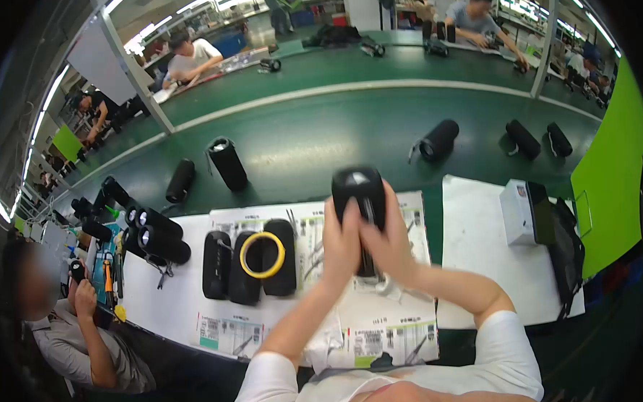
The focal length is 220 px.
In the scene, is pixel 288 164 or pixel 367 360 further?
pixel 288 164

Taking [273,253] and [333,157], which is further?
[333,157]

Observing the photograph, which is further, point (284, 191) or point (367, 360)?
point (284, 191)

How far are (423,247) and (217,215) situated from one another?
0.527 meters

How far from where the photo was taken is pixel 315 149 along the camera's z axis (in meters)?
0.650

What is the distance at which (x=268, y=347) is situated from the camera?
11.61 inches

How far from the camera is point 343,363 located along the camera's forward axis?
0.339 metres

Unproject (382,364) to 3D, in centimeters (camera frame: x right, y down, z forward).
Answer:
(11.6, 30.7, 32.1)

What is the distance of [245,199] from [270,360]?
44.2 centimetres

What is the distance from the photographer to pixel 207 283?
41.1 cm

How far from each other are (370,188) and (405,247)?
0.303 feet

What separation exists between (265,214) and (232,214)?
0.100m

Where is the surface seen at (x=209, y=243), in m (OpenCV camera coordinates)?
(-0.258, 0.097, 0.456)

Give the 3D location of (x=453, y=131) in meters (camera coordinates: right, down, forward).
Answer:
(0.388, -0.206, 0.546)

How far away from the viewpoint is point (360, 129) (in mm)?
652

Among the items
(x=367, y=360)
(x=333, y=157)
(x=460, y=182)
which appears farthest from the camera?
(x=333, y=157)

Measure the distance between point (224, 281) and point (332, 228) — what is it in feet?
0.973

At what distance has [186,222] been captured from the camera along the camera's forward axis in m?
0.572

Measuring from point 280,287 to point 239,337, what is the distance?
0.540 feet

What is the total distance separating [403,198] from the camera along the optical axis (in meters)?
0.472

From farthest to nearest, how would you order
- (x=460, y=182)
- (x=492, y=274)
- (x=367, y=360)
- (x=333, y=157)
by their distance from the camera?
(x=333, y=157) → (x=460, y=182) → (x=492, y=274) → (x=367, y=360)

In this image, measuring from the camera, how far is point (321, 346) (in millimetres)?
360

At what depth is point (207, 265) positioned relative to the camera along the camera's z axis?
433mm
